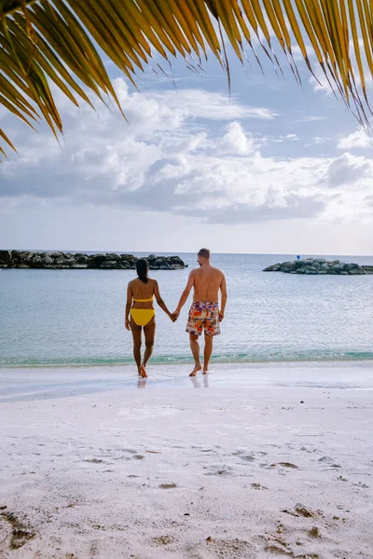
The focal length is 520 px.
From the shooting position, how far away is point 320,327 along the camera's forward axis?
16625mm

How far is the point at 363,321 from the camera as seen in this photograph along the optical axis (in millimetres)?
18172

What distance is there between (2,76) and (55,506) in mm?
2069

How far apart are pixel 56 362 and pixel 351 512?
883 centimetres

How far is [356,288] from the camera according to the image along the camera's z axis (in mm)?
39812

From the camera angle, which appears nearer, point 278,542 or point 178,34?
point 178,34

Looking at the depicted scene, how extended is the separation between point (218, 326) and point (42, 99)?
23.6ft

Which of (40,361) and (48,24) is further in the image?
(40,361)

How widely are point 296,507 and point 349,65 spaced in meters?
2.21

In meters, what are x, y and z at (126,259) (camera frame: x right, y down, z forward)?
(-7.26, -2.42, 63.16)

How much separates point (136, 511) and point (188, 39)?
2194mm

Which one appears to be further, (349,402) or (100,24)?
(349,402)

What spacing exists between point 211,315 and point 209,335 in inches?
13.2

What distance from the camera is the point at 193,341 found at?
8.59m

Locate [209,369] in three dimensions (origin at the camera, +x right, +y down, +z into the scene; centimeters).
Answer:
(42, 164, 954)

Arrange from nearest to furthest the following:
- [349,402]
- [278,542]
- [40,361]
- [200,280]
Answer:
[278,542], [349,402], [200,280], [40,361]

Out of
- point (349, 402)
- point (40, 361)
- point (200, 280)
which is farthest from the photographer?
point (40, 361)

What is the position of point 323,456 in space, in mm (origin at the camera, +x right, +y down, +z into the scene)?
(942, 1219, 3607)

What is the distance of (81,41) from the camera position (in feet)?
4.09

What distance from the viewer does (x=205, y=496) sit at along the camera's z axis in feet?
9.15

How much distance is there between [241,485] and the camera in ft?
9.68

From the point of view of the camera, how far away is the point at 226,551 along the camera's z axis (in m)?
2.17

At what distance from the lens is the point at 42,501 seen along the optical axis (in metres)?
2.66
